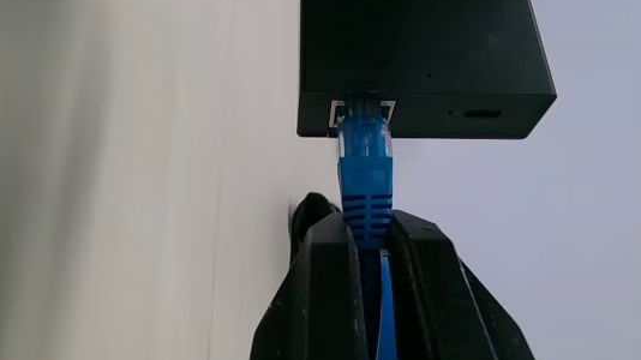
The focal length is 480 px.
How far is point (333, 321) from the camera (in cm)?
6.1
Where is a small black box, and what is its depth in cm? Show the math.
Position in the image: (430, 34)
Edge pixels: (300, 42), (541, 45)
Apparent span = √((541 − 300)² + (45 − 42)²) = 241 px
Real span ≈ 5.6 cm
Distance = focal length × real span ÷ apparent span = 480 × 5.6 ÷ 241 = 11.2 cm
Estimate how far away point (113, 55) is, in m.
0.253
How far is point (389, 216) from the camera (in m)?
0.094
